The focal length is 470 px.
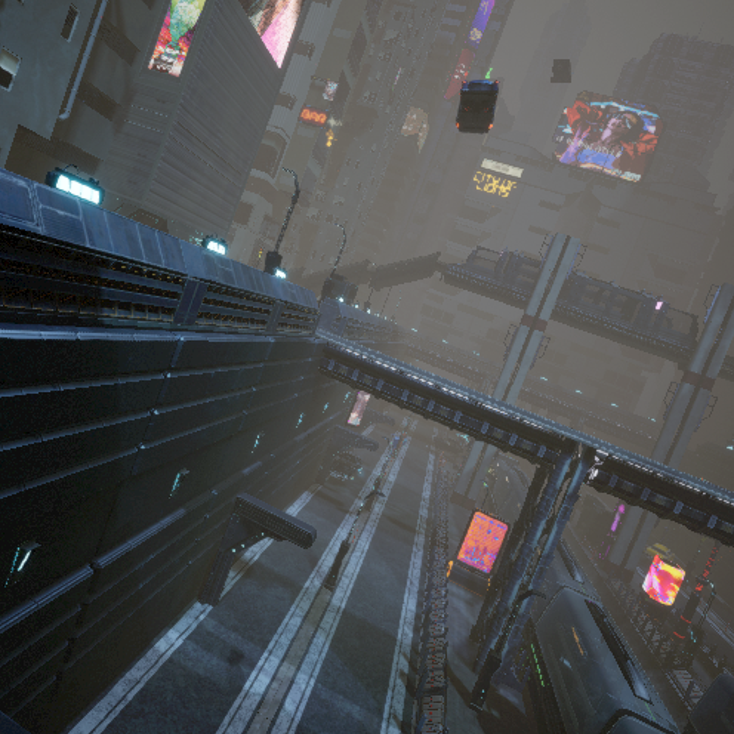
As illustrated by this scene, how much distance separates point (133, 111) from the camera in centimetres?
2281

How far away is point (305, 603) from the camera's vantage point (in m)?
23.7

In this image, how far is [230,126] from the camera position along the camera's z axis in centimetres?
2736

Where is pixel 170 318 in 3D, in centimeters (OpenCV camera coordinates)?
(-472, -117, 1093)

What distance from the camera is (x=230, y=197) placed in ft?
100

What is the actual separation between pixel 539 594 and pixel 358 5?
59.7 metres

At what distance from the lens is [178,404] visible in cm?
1220

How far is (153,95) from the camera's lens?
22595mm

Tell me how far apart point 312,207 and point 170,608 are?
62559mm

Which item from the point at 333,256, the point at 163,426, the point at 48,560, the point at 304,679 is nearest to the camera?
the point at 48,560

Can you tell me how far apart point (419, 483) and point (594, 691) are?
97.1 feet

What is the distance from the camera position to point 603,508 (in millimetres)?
53667

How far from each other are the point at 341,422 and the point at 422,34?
61915 mm

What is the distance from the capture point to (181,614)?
19.6m

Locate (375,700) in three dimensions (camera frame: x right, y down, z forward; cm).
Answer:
(20, 1290, 1981)

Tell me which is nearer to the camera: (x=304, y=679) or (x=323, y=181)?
(x=304, y=679)

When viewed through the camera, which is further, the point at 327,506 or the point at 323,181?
the point at 323,181

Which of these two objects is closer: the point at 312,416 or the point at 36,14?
the point at 36,14

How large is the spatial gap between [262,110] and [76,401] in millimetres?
28201

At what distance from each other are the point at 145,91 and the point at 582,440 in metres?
27.3

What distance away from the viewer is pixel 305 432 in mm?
29041

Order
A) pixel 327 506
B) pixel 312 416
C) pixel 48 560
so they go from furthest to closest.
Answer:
pixel 327 506
pixel 312 416
pixel 48 560

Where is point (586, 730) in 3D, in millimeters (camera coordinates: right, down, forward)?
(8685, 14452, 21188)
